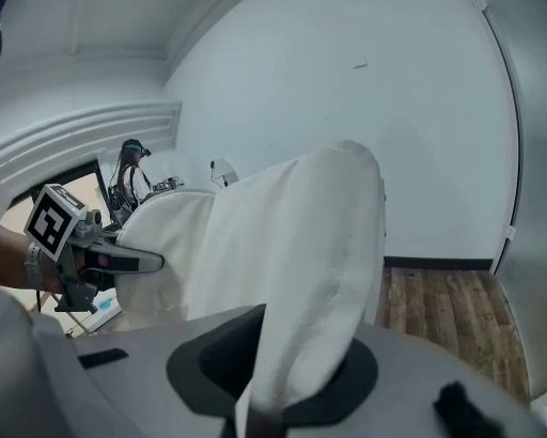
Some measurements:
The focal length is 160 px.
- Of the spot at pixel <294, 77> and the spot at pixel <194, 152>, which sits deeper in the scene?
- The spot at pixel <194, 152>
- Please report the distance between the lens and the spot at pixel <196, 180>. A rough figure will do.
- ~2.14 meters
- What's the depth to the spot at pixel <413, 301>? A rough figure will do.
- ~0.75 meters
- Relative to the camera, is the spot at pixel <136, 130> farther off than the spot at pixel <400, 118>?
- Yes
- How much is the distance from the spot at pixel <136, 130> to the spot at pixel <396, 260>? A rough figure will do.
- ~3.30 meters
- What's the camera's distance to the spot at pixel <396, 260>? A rough figure will do.
- ~1.06 meters
